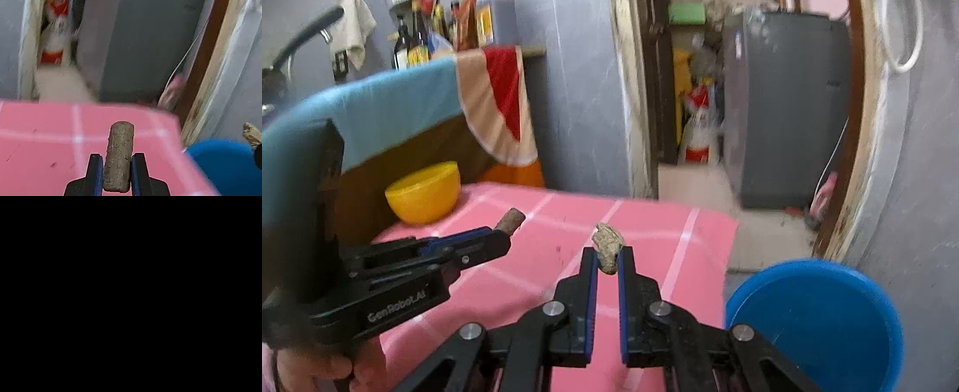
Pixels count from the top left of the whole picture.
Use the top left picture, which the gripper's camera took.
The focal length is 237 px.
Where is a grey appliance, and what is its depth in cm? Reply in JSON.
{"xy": [144, 22], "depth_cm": 107.9}
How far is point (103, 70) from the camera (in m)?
1.158
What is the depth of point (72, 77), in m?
1.495
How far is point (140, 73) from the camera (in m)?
1.232
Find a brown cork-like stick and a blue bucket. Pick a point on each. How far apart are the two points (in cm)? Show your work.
Brown cork-like stick: at (119, 159), depth ≈ 11.2 cm
Blue bucket: at (247, 188), depth ≈ 45.0 cm
Gap in the image plane ≈ 34.9 cm
Depth gap = 45.0 − 11.2 = 33.8 cm
Distance = √(gap in the image plane² + depth gap²) = √(34.9² + 33.8²) = 48.6 cm
